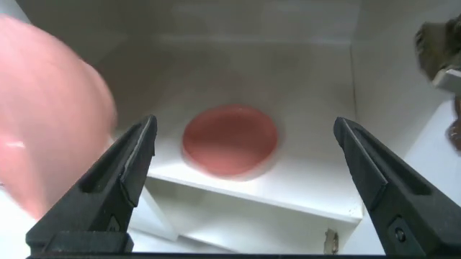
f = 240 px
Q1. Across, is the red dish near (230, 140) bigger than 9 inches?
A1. no

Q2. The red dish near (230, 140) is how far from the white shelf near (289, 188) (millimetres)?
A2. 137 millimetres

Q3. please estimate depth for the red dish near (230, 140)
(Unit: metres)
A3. 0.447 metres

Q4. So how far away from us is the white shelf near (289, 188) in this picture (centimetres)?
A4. 38.9 centimetres

